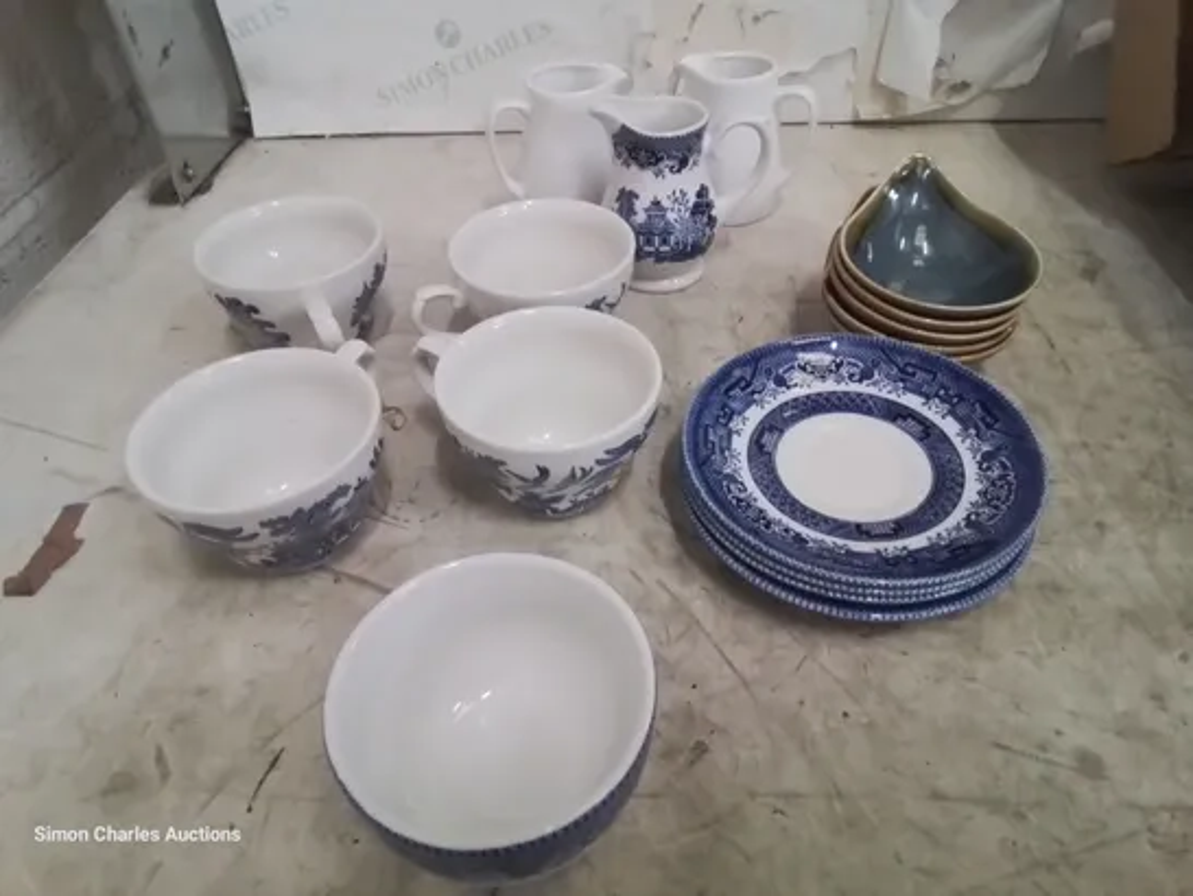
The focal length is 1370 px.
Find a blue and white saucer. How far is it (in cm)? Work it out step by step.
Location: (866, 466)
Edges: (687, 427), (1041, 505)
Size in the image = sqrt((1041 - 687)**2 + (505 - 427)**2) = 362 px
True size ~ 15.4 cm
Distance = focal length * true size / size in the image = 1370 * 15.4 / 362 = 58.3 cm
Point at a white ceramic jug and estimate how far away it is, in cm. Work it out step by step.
Location: (671, 182)
Edges: (667, 97), (674, 291)
Size in the image = sqrt((674 - 667)**2 + (291 - 97)**2) = 194 px
True size ~ 9.7 cm
Distance = focal length * true size / size in the image = 1370 * 9.7 / 194 = 68.5 cm
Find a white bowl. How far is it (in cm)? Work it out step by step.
Location: (494, 715)
Edges: (372, 816), (625, 606)
Size in the image = sqrt((625 - 372)**2 + (816 - 606)**2) = 329 px
True size ~ 12.1 cm
Distance = focal length * true size / size in the image = 1370 * 12.1 / 329 = 50.4 cm
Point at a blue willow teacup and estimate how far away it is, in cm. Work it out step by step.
Location: (547, 403)
Edges: (416, 368), (650, 429)
Size in the image = sqrt((650 - 416)**2 + (429 - 368)**2) = 242 px
True size ~ 10.6 cm
Distance = focal length * true size / size in the image = 1370 * 10.6 / 242 = 60.0 cm
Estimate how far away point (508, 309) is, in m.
0.62
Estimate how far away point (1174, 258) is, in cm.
73.1
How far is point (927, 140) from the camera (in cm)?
86.8
